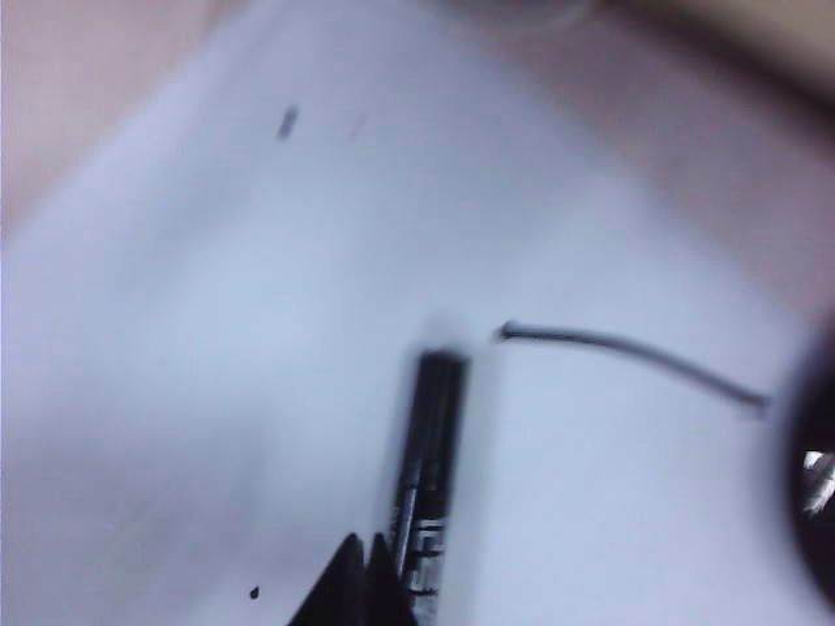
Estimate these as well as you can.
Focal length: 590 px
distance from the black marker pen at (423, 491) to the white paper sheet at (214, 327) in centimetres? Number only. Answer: 8.4
